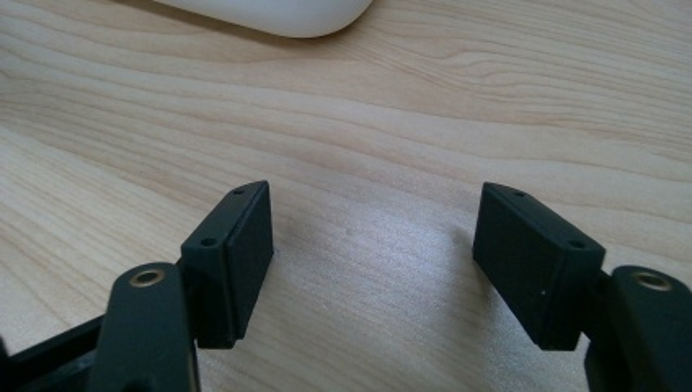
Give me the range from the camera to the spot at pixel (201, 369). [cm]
roughly 9 cm

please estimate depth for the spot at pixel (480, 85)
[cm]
roughly 14 cm

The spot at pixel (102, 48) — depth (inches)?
roughly 6 in

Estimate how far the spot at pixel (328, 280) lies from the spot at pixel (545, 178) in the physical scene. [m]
roughly 0.08 m

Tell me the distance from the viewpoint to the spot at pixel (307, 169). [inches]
roughly 5 in

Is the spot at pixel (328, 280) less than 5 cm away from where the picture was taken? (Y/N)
N

